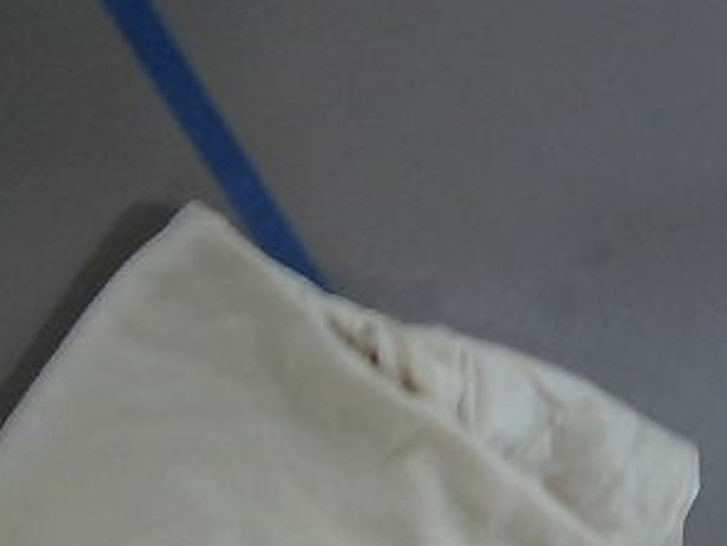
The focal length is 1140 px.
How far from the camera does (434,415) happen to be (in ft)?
1.009

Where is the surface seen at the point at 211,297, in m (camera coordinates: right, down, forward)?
(-0.036, 0.006, 0.280)

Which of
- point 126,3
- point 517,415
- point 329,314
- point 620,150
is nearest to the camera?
point 126,3

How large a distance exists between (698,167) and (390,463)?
0.154 metres

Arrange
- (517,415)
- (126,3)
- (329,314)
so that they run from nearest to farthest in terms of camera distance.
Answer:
(126,3) < (329,314) < (517,415)

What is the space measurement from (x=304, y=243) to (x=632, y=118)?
126 mm

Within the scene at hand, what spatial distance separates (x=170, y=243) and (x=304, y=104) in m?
0.052

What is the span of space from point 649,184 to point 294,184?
12.9 cm

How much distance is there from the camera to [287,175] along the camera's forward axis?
0.293 m

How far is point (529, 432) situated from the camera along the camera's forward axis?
32.5cm

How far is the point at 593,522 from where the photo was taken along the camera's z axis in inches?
13.26

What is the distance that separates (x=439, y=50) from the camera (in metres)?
0.320

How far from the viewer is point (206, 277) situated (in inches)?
11.00

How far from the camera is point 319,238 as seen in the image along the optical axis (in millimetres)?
297

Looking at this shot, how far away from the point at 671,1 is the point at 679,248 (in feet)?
0.266

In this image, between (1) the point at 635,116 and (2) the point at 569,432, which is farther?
(1) the point at 635,116

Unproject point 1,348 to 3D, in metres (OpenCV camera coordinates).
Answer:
(-0.076, 0.017, 0.255)

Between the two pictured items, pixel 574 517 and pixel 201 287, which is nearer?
pixel 201 287

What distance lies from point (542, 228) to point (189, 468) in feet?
0.416

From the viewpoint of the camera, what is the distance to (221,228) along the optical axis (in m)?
0.281

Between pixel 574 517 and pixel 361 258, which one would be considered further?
pixel 574 517

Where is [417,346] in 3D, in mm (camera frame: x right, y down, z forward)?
(14, 19, 302)

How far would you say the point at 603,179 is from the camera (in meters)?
0.351
